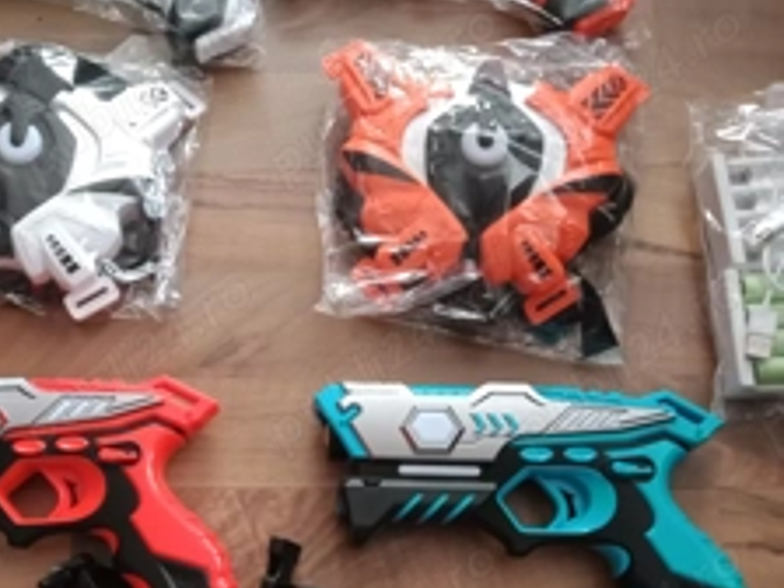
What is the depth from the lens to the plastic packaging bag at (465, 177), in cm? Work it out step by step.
Opposite edges: (552, 35), (552, 357)
Actual span across the view ≈ 18.0 cm
Apparent span = 357 - 35 = 322 px
Focal length ≈ 1130 px
Distance from the camera = focal length * actual span / apparent span = 1130 * 18.0 / 322 = 63.2 cm
